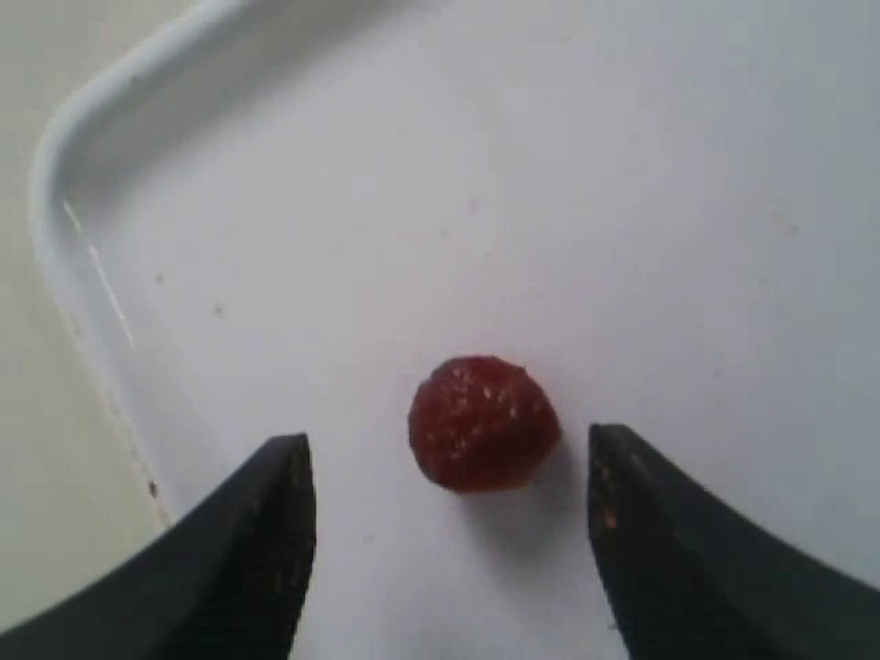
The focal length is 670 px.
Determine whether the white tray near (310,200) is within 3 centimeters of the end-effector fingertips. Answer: nope
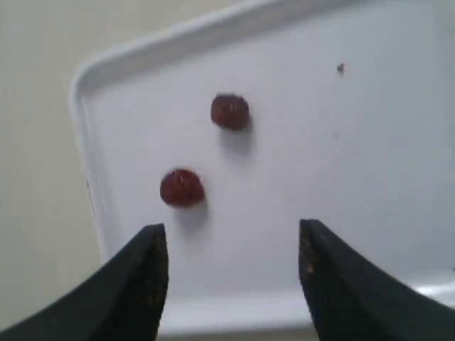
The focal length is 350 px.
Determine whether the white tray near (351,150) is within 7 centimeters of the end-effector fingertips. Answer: nope
